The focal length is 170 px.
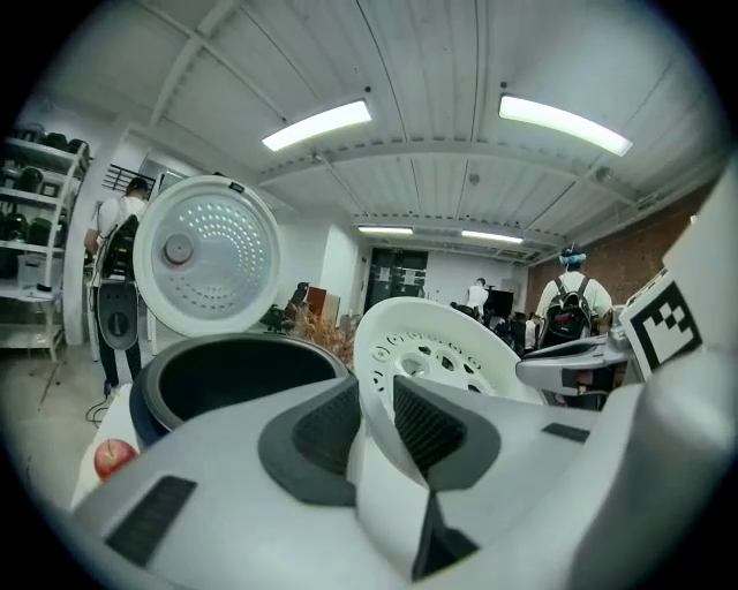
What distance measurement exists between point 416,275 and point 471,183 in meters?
2.77

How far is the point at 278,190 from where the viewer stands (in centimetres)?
293.8

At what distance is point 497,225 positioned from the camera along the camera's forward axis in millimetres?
3013

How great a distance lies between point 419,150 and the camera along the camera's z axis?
5.177 feet

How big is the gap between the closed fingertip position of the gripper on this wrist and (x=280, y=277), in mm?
321

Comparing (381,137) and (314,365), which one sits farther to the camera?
(381,137)

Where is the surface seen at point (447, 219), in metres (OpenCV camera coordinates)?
(1.555, -1.551, 3.346)

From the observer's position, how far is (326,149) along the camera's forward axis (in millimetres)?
1885

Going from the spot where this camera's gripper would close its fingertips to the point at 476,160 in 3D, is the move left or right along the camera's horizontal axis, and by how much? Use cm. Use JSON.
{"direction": "right", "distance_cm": 125.9}

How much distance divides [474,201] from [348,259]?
3.01 metres

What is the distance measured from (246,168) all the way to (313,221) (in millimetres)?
1671

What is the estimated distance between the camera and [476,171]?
1.83 metres

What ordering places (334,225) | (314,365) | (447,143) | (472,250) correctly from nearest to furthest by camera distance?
(314,365), (447,143), (334,225), (472,250)

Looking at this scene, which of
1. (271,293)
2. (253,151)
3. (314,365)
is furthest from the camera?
(253,151)

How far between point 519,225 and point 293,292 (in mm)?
4897

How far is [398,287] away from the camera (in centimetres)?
476.7

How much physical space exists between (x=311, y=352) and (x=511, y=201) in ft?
11.14

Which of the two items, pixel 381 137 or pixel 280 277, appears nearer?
pixel 280 277

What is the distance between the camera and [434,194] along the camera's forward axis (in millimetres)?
2627

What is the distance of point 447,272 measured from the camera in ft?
14.46

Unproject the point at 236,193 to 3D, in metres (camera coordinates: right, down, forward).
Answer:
(-0.240, -0.175, 0.232)

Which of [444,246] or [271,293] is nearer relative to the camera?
[271,293]

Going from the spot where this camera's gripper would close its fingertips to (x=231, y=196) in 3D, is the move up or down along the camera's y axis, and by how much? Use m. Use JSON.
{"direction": "up", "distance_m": 0.220}

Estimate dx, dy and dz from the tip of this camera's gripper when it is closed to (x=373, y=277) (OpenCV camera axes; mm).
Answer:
(-41, -508, 4873)

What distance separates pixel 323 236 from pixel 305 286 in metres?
1.18

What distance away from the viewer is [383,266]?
490.6 cm

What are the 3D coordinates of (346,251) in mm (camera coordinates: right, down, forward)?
(-666, -992, 4087)
